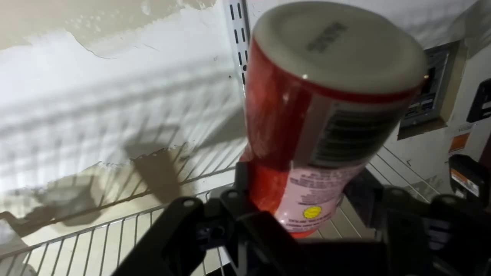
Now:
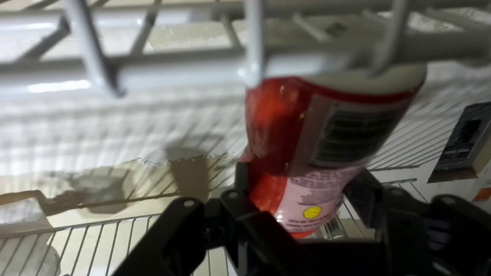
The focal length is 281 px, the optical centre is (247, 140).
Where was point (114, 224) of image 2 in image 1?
[89, 232]
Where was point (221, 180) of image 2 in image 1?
[189, 171]
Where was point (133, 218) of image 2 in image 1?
[107, 223]
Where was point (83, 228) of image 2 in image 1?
[59, 242]
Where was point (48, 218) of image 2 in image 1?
[23, 238]
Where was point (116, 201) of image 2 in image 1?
[88, 210]
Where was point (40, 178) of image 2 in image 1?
[5, 198]
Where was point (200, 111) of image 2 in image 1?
[148, 103]
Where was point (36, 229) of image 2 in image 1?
[11, 251]
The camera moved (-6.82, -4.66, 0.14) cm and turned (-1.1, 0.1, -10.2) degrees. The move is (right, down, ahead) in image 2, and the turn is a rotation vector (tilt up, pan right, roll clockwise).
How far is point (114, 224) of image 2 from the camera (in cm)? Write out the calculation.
In image 1: (89, 232)
Lens distortion: small
Corrected for the turn = (89, 232) rotated by (1.1, -0.1, 10.2) degrees = (76, 197)
Shift in x = 76 - 114 = -38 px
Pixels from centre = 76 - 247 = -171 px
Depth = (focal length × move right - pixels from centre × move ahead) / shift = (281 × (-6.82) - (-171) × 0.14) / (-38) = (-1916.42 - (-23.94)) / (-38) = -1892.48 / (-38) = 49.8 cm
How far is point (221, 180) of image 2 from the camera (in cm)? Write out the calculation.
In image 1: (189, 171)
Lens distortion: small
Corrected for the turn = (189, 171) rotated by (1.1, -0.1, 10.2) degrees = (184, 155)
Shift in x = 184 - 221 = -37 px
Pixels from centre = 184 - 247 = -63 px
Depth = (focal length × move right - pixels from centre × move ahead) / shift = (281 × (-6.82) - (-63) × 0.14) / (-37) = (-1916.42 - (-8.82)) / (-37) = -1907.6 / (-37) = 51.6 cm
